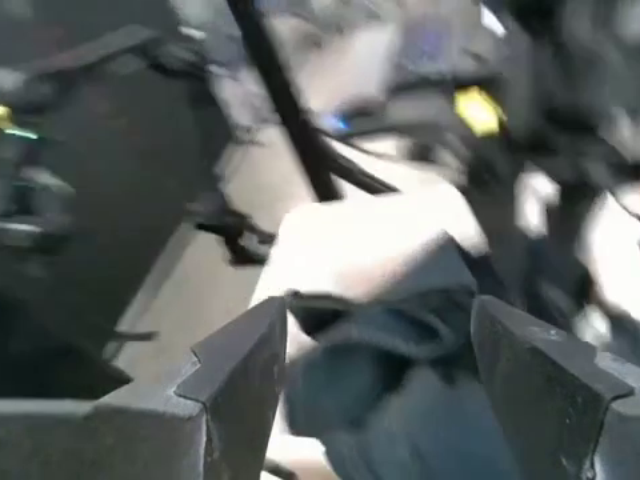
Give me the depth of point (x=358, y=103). 1043 mm
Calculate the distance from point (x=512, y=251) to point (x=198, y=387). 253 mm
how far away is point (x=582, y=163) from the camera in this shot 269 mm
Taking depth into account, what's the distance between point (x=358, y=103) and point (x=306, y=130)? 494 mm
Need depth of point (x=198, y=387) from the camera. 63 mm
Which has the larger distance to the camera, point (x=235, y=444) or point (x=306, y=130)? point (x=306, y=130)
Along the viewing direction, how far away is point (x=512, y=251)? 271 mm
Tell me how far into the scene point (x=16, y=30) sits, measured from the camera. 1760 mm
